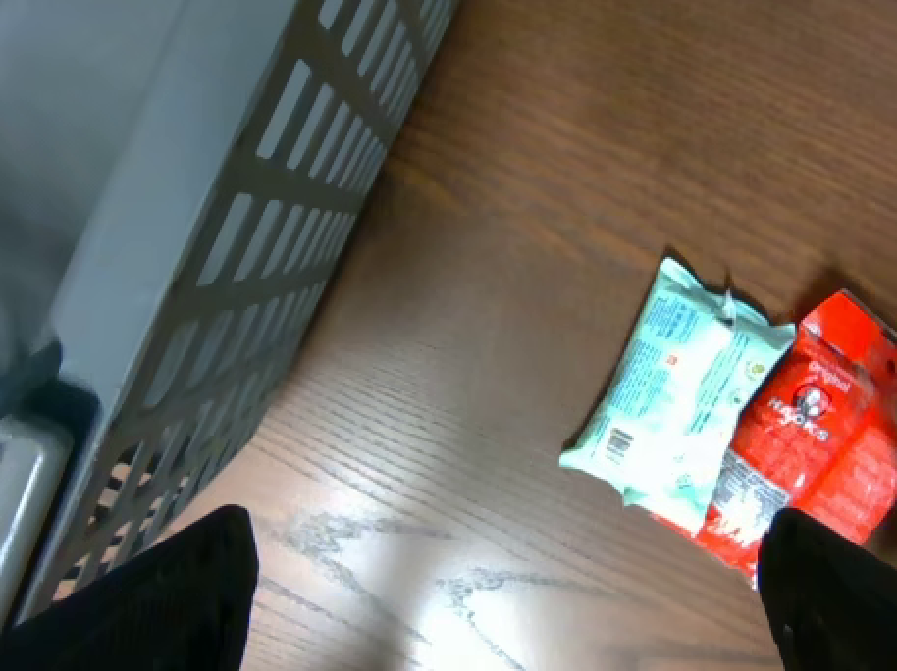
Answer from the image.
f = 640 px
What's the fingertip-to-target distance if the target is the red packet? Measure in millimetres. 304
